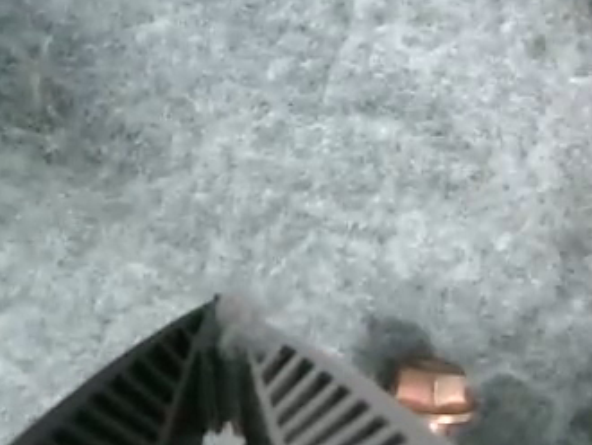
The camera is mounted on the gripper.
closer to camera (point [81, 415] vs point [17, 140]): Point [81, 415]
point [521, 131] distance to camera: 181 mm
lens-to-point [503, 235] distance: 179 mm
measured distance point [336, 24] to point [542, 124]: 51 mm
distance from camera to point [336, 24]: 173 mm
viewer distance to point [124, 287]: 164 mm
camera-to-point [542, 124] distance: 182 mm
